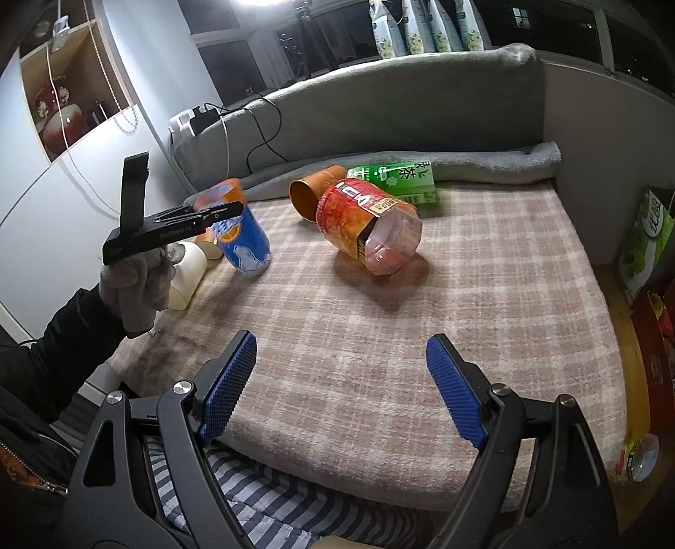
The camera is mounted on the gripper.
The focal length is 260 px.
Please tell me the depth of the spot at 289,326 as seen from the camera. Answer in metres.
Approx. 0.270 metres
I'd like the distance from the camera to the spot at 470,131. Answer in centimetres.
Approx. 33.8 centimetres
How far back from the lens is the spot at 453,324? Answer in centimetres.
Approx. 21.0 centimetres
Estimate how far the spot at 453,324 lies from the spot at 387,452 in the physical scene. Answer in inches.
Approx. 4.8 inches
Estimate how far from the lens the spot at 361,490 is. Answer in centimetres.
Approx. 14.3 centimetres
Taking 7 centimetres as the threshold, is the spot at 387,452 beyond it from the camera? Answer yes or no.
Yes
